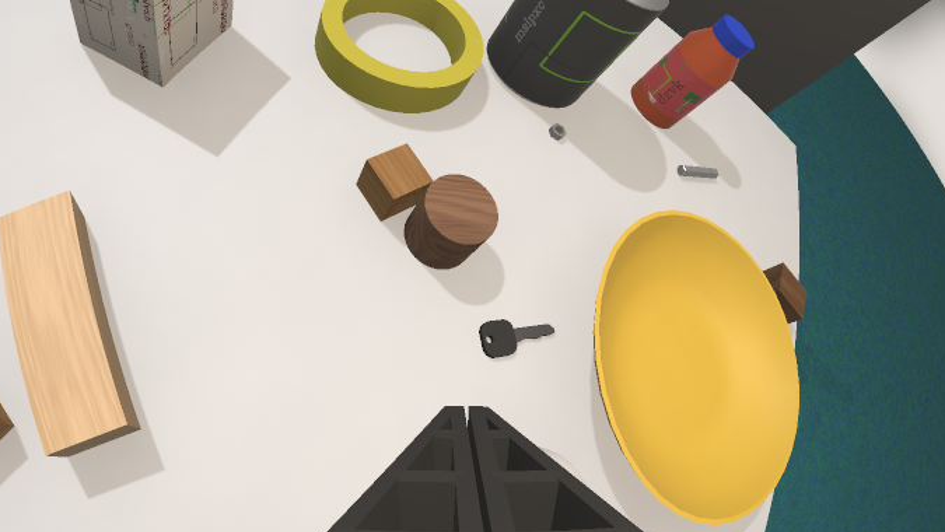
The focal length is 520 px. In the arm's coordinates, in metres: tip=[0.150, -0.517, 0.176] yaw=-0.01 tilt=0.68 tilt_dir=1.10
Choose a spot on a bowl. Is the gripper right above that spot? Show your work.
Bowl: at (695, 367)
Spot straight below the gripper: (358, 445)
Error right in the image ≈ 0.212 m
Error up in the image ≈ 0.050 m
Image right, in the arm's axes = (cos(yaw), sin(yaw)) = (cos(-0.01), sin(-0.01)) = (1.000, -0.010)
Image up, in the arm's axes = (-sin(yaw), cos(yaw)) = (0.010, 1.000)
Move = error right · image right + error up · image up = 0.212 · (1.000, -0.010) + 0.050 · (0.010, 1.000) = (0.212, 0.048) m
Goal = tip + move = (0.150, -0.517) + (0.212, 0.048) = (0.362, -0.469) m
Distance to move = √(0.212² + 0.048²) = 0.217 m
Lined up (within 0.02 m)? 0.217 ≥ 0.02, so no
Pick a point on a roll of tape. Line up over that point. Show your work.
Roll of tape: at (392, 81)
Spot straight below the gripper: (358, 445)
Error right in the image ≈ 0.002 m
Error up in the image ≈ 0.184 m
Image right, in the arm's axes = (cos(yaw), sin(yaw)) = (cos(-0.01), sin(-0.01)) = (1.000, -0.010)
Image up, in the arm's axes = (-sin(yaw), cos(yaw)) = (0.010, 1.000)
Move = error right · image right + error up · image up = 0.002 · (1.000, -0.010) + 0.184 · (0.010, 1.000) = (0.004, 0.184) m
Goal = tip + move = (0.150, -0.517) + (0.004, 0.184) = (0.154, -0.333) m
Distance to move = √(0.004² + 0.184²) = 0.184 m
Already lined up (within 0.02 m)? 0.184 ≥ 0.02, so no
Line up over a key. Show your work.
Key: at (508, 336)
Spot straight below the gripper: (358, 445)
Error right in the image ≈ 0.074 m
Error up in the image ≈ 0.057 m
Image right, in the arm's axes = (cos(yaw), sin(yaw)) = (cos(-0.01), sin(-0.01)) = (1.000, -0.010)
Image up, in the arm's axes = (-sin(yaw), cos(yaw)) = (0.010, 1.000)
Move = error right · image right + error up · image up = 0.074 · (1.000, -0.010) + 0.057 · (0.010, 1.000) = (0.075, 0.056) m
Goal = tip + move = (0.150, -0.517) + (0.075, 0.056) = (0.225, -0.461) m
Distance to move = √(0.075² + 0.056²) = 0.094 m
Already lined up (within 0.02 m)? 0.094 ≥ 0.02, so no
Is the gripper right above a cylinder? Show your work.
Cylinder: at (451, 221)
Spot straight below the gripper: (358, 445)
Error right in the image ≈ 0.031 m
Error up in the image ≈ 0.099 m
Image right, in the arm's axes = (cos(yaw), sin(yaw)) = (cos(-0.01), sin(-0.01)) = (1.000, -0.010)
Image up, in the arm's axes = (-sin(yaw), cos(yaw)) = (0.010, 1.000)
Move = error right · image right + error up · image up = 0.031 · (1.000, -0.010) + 0.099 · (0.010, 1.000) = (0.032, 0.099) m
Goal = tip + move = (0.150, -0.517) + (0.032, 0.099) = (0.182, -0.418) m
Distance to move = √(0.032² + 0.099²) = 0.104 m
Lined up (within 0.02 m)? 0.104 ≥ 0.02, so no
